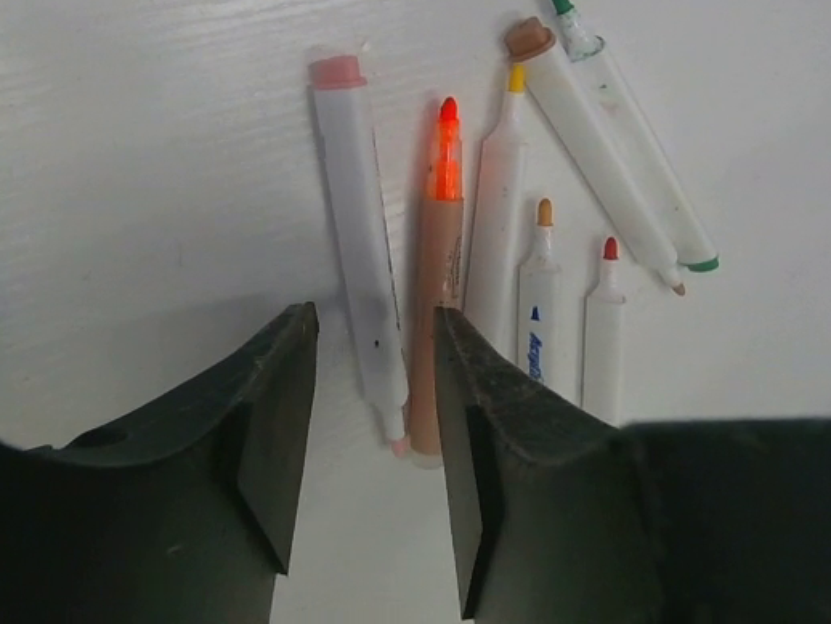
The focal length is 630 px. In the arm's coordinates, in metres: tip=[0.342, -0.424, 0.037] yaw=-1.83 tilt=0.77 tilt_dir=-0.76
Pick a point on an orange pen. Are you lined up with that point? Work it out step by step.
Orange pen: at (440, 263)
Spot straight below the gripper: (345, 293)
Error right in the picture ≈ 0.025 m
Error up in the picture ≈ 0.007 m
Picture right, in the arm's axes = (cos(yaw), sin(yaw)) = (cos(-1.83), sin(-1.83)) = (-0.256, -0.967)
Picture up, in the arm's axes = (-sin(yaw), cos(yaw)) = (0.967, -0.256)
Move = error right · picture right + error up · picture up = 0.025 · (-0.256, -0.967) + 0.007 · (0.967, -0.256) = (0.000, -0.026) m
New position = tip + move = (0.342, -0.424) + (0.000, -0.026) = (0.342, -0.450) m
Length of the move = √(0.000² + (-0.026)²) = 0.026 m
Lined up (within 0.02 m)? 0.026 ≥ 0.02, so no
